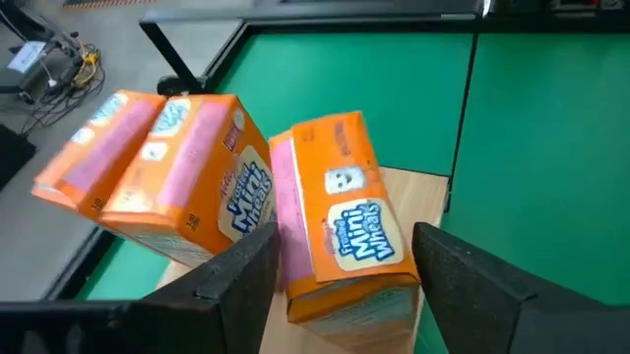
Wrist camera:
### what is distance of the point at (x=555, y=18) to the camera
320mm

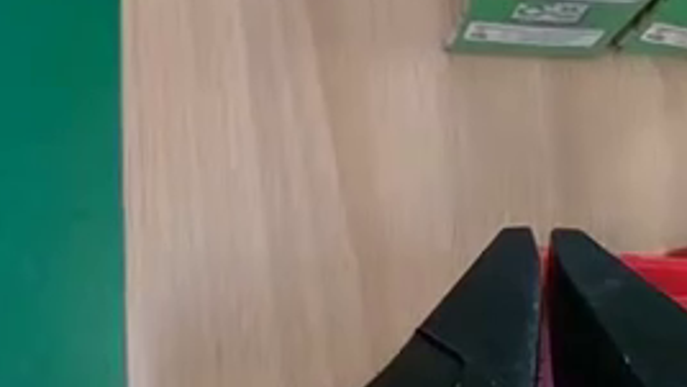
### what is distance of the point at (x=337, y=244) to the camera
227mm

